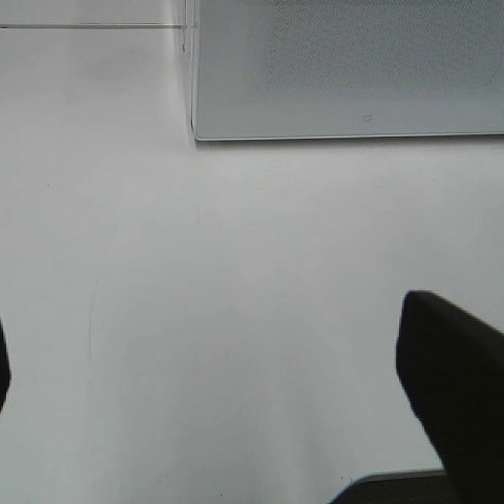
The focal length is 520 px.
Along the direction of approach, how far does the microwave at pixel (x=276, y=68) lie ahead of the tips? Answer in a sentence.
The remaining forward travel before the fingers are even with the microwave at pixel (x=276, y=68) is 15.5 inches.
Would you say the microwave at pixel (x=276, y=68) is left or right of the gripper? Answer in a sentence.
In this image, the microwave at pixel (x=276, y=68) sits on the gripper's right.
